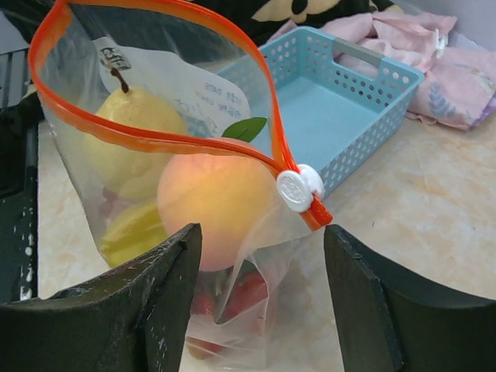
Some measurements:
[INFO] lateral move to align with the light-blue basket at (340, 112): Right by 0.11 m
[INFO] forward reach from the gripper tips to the light-blue basket: 0.32 m
